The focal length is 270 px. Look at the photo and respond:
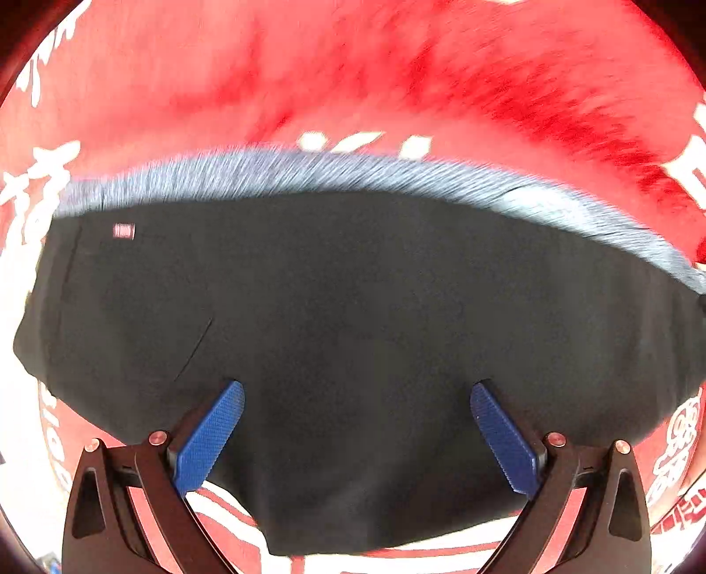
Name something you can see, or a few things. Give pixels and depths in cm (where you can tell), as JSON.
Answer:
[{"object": "grey-blue heathered waistband", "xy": [308, 175]}, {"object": "small pink label", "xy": [123, 231], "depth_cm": 12.7}]

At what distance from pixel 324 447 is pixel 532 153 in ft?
0.676

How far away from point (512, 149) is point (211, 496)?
262 mm

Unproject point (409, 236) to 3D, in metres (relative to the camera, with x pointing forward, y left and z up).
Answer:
(0.126, -0.027, 0.031)

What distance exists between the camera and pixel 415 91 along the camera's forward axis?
0.382 feet

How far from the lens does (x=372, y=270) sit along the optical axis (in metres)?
0.124

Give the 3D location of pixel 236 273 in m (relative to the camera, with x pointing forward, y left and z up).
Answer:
(0.124, 0.057, 0.014)

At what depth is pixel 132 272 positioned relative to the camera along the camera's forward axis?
4.85 inches

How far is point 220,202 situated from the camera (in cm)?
13.0

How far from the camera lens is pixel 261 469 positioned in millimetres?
107

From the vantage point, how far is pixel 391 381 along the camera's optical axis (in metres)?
0.117

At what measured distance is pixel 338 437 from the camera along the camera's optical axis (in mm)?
112

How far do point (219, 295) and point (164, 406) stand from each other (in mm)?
69

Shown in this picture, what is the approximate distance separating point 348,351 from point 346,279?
1.28 inches

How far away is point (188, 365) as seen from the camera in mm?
117
